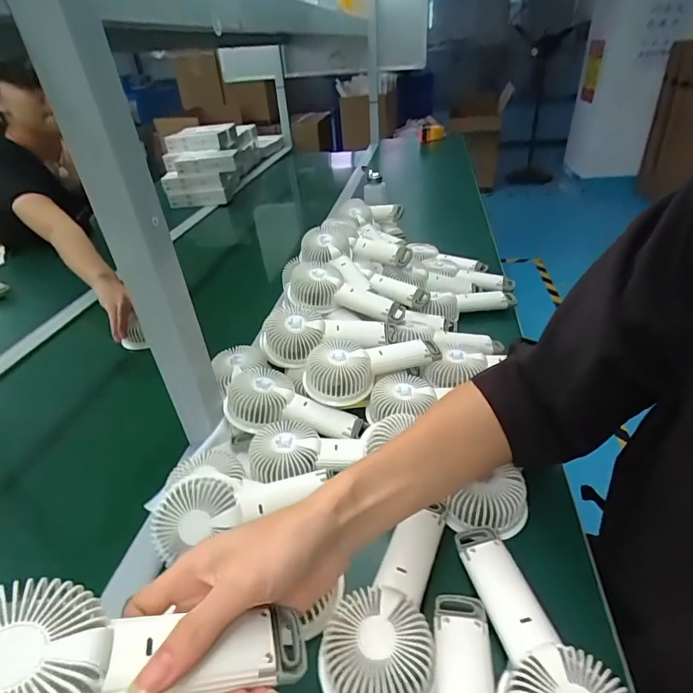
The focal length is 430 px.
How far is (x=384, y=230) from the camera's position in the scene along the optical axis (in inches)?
39.81

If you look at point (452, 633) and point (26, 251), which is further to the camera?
point (26, 251)

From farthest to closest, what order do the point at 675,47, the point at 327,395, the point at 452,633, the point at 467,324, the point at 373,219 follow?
the point at 675,47 → the point at 373,219 → the point at 467,324 → the point at 327,395 → the point at 452,633

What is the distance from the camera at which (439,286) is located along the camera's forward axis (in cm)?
74.0

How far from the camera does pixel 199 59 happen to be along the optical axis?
2.37 metres

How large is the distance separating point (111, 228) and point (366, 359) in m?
0.31

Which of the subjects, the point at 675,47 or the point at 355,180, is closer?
the point at 355,180

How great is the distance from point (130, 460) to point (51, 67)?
65.6 centimetres

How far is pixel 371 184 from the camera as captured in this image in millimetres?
1114

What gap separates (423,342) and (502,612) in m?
0.33

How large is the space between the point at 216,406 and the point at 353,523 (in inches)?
11.19

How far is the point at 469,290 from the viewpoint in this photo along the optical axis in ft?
2.49

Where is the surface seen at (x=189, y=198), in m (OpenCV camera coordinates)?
(-0.500, -0.474, 1.359)

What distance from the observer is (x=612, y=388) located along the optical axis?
12.01 inches

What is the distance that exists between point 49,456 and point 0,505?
3.51 inches

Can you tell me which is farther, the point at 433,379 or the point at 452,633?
the point at 433,379

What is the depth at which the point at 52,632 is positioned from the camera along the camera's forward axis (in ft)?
0.66

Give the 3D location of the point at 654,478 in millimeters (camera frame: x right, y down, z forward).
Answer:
(226, 97, 313)

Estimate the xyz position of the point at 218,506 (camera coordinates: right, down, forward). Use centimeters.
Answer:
(-11.7, 14.5, 38.7)

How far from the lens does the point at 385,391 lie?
1.739 ft

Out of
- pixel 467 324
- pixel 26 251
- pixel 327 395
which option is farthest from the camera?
pixel 26 251

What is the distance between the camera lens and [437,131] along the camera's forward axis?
5.558 ft

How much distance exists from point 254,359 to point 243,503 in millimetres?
269
